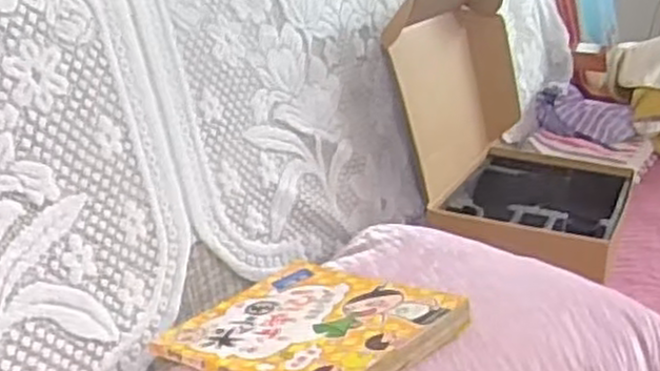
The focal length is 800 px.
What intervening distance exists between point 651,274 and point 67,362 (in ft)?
2.817

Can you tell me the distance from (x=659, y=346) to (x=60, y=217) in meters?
0.575

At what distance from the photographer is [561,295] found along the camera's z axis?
0.765m

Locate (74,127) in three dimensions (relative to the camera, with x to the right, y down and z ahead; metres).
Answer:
(-0.206, -0.047, 0.656)

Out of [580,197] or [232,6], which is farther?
[580,197]

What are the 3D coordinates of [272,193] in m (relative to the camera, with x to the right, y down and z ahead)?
(-0.063, 0.009, 0.879)

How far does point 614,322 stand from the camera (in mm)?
764

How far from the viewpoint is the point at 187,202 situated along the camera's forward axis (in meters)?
0.761

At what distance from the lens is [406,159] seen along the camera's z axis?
1.150 meters

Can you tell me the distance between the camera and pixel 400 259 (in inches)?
32.23

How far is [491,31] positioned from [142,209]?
2.980 feet

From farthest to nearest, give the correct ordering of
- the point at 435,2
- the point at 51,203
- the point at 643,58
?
the point at 643,58, the point at 435,2, the point at 51,203

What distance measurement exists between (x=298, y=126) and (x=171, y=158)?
221mm

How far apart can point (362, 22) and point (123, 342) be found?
1.913 feet

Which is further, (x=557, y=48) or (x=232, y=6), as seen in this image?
(x=557, y=48)

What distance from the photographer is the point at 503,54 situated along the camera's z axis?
1458 mm

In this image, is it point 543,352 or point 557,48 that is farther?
point 557,48

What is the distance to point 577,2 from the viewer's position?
7.104 feet

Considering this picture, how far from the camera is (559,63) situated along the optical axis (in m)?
1.831

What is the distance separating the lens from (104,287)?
0.670 m

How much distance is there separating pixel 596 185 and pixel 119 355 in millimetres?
938

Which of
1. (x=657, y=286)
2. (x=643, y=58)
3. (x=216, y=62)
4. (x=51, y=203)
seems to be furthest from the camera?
(x=643, y=58)

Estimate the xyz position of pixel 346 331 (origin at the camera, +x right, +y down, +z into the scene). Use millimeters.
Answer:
(14, 118, 647)
